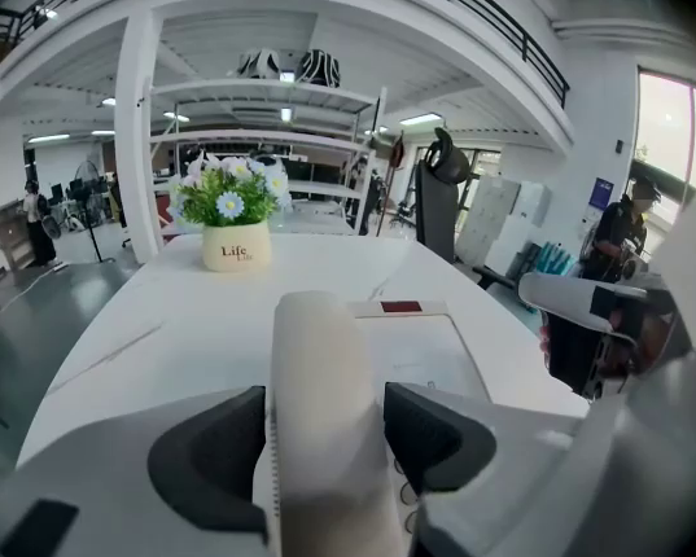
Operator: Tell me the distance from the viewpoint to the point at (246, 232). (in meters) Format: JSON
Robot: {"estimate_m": 0.276}
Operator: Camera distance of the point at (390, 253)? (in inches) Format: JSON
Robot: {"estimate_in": 19.0}
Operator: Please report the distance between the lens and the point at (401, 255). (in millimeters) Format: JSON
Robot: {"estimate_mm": 479}
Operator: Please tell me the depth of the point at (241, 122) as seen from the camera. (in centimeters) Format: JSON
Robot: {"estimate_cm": 431.3}
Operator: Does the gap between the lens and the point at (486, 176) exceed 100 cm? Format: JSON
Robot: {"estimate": true}
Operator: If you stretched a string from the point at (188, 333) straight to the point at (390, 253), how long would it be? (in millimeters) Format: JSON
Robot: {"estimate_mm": 439}
